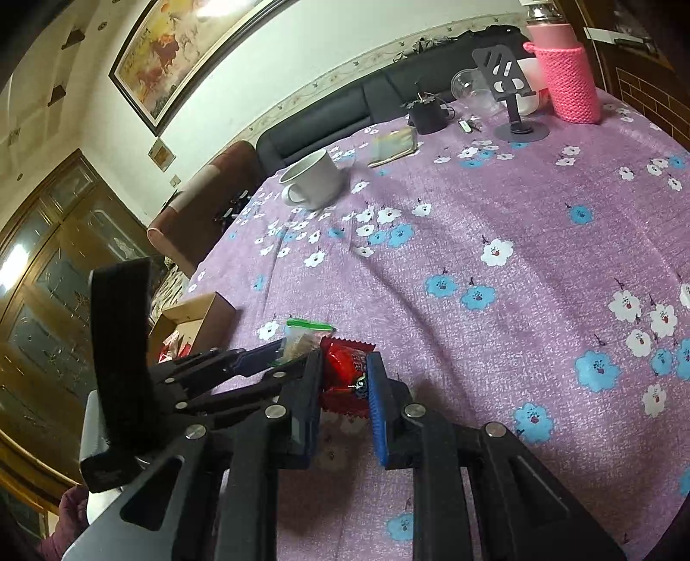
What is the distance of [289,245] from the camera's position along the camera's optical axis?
0.340 metres

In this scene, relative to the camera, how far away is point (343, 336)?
7.92 inches

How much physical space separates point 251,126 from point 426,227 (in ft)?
6.290

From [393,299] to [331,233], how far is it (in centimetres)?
13.4

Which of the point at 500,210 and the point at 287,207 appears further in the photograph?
the point at 287,207

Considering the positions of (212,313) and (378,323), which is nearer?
(378,323)

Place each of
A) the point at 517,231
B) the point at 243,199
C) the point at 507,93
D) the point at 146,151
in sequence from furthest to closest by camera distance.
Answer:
1. the point at 146,151
2. the point at 243,199
3. the point at 507,93
4. the point at 517,231

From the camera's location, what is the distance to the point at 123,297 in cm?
7.5

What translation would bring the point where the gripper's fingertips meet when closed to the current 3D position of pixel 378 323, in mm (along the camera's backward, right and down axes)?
(-59, 24, -13)

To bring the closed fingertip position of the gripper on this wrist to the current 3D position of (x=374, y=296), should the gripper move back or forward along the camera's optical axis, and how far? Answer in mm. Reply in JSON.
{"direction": "forward", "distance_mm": 73}

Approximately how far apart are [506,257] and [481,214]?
0.181ft

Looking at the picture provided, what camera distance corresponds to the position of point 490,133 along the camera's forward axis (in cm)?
27.7

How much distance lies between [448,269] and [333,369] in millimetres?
120

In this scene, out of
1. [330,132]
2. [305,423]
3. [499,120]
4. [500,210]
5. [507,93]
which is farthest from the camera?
[330,132]

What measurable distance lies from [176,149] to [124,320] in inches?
101.98

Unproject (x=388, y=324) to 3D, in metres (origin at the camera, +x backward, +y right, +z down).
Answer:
(-0.182, 0.031, 0.024)

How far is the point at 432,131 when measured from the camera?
367 mm

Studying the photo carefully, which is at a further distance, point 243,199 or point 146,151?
point 146,151

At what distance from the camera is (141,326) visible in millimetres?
82

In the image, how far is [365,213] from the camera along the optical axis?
289 mm

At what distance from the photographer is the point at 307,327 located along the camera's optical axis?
0.227 meters

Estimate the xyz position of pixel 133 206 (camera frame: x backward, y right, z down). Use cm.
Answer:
(-245.9, -266.6, -107.2)

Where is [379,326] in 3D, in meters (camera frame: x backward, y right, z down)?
(-0.187, 0.025, 0.026)

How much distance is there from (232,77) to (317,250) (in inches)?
73.72

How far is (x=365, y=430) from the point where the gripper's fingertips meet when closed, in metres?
0.052

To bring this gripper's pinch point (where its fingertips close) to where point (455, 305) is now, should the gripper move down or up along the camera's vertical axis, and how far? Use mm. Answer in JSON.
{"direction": "up", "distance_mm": 26}

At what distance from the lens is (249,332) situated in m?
0.271
